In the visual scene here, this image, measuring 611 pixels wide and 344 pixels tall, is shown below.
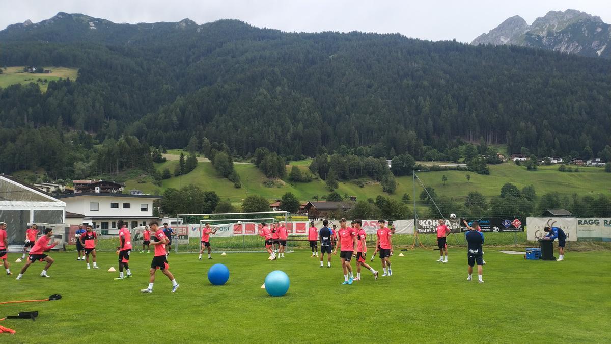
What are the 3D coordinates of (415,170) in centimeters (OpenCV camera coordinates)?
(1053, -10, 4359)

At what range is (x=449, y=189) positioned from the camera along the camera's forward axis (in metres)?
42.1

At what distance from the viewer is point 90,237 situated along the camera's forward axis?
851 inches

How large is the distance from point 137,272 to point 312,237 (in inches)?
435

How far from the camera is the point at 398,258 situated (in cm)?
2611

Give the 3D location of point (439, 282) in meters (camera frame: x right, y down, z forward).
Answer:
(4.46, 3.68, 15.15)

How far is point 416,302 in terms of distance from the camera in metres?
11.5

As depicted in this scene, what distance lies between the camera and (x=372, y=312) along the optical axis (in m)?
10.2

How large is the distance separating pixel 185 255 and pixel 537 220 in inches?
1026

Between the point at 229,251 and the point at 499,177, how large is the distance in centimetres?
2785

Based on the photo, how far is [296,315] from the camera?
9969 mm

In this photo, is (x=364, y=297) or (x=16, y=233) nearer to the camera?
(x=364, y=297)

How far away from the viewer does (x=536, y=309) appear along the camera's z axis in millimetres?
10711

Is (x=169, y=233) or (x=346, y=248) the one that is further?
(x=169, y=233)

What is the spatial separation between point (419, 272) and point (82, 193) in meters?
67.6

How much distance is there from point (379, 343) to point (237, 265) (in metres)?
15.3

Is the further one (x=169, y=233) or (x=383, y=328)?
(x=169, y=233)

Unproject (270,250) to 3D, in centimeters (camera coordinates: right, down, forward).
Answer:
(-196, 440, 2547)

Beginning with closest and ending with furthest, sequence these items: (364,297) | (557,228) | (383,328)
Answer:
(383,328), (364,297), (557,228)

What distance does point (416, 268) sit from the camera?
19953mm

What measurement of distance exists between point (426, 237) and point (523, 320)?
3260cm

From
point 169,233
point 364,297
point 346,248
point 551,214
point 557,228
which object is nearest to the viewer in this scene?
point 364,297

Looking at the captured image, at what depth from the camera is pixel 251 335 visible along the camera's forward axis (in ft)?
27.6
